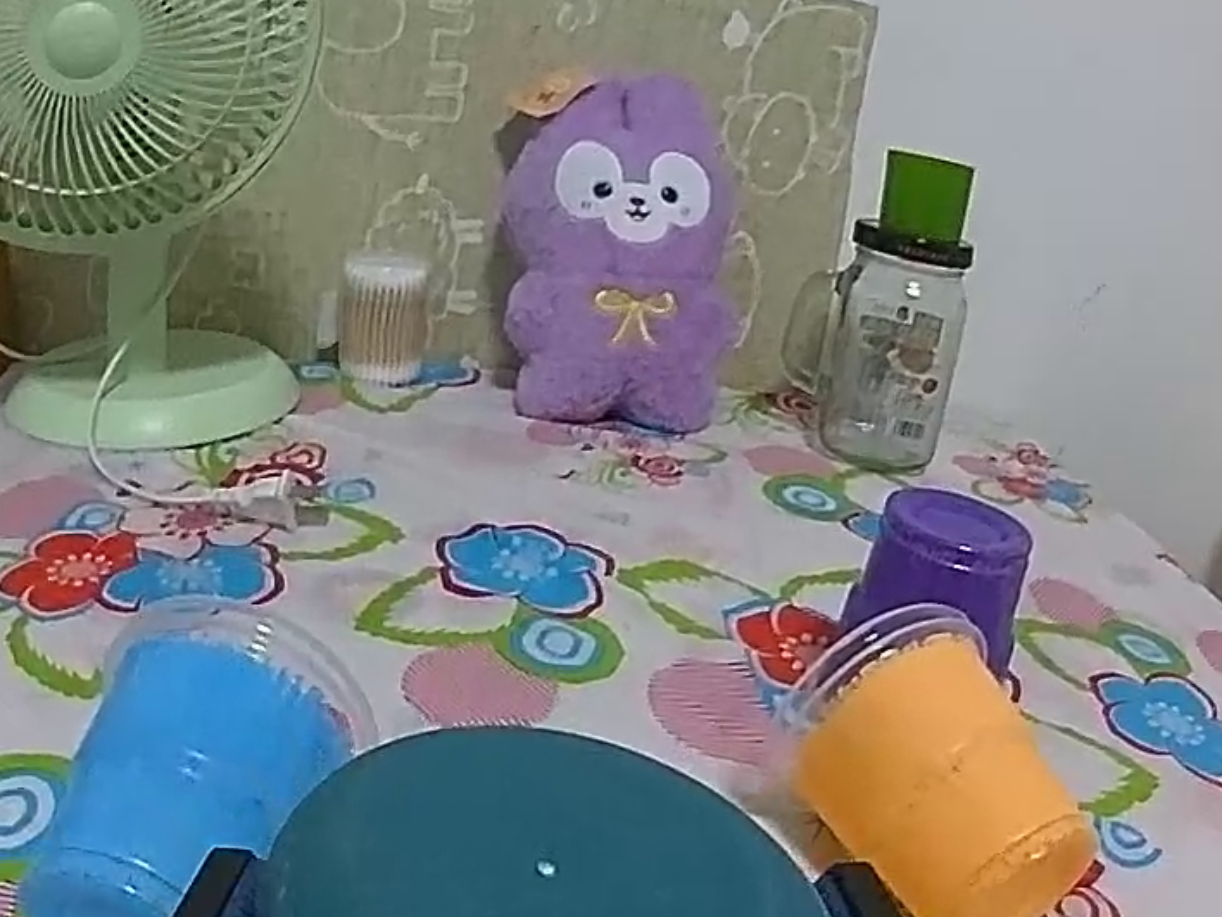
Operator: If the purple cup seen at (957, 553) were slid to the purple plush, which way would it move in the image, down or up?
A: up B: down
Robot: A: up
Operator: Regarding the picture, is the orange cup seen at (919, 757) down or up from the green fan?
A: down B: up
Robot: A: down
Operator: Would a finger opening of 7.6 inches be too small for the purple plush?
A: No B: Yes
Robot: A: No
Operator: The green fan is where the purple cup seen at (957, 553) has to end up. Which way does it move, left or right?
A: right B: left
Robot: B: left
